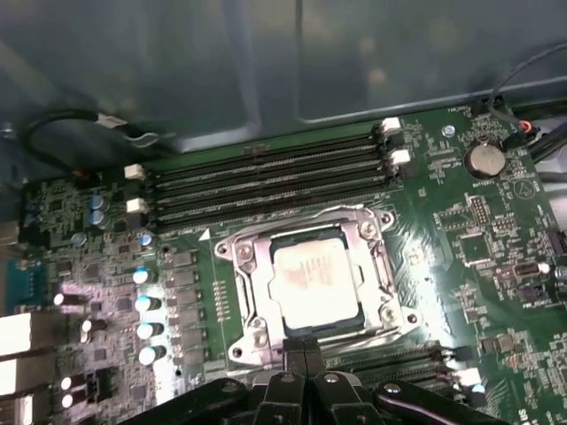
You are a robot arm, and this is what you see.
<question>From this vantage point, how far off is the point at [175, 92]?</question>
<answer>approx. 16.4 cm</answer>
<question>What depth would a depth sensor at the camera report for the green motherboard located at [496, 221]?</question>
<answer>approx. 19.9 cm</answer>
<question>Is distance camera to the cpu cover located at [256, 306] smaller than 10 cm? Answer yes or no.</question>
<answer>no</answer>
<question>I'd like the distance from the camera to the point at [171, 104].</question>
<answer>approx. 17.2 cm</answer>
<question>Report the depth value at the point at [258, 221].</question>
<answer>approx. 20.2 cm</answer>
